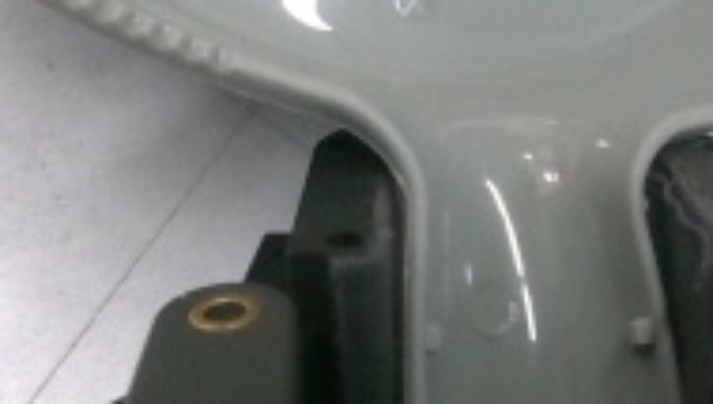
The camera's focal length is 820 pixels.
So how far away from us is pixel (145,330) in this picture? 119mm.
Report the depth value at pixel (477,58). 119mm.
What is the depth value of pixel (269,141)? 128mm.
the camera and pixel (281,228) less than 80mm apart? No.
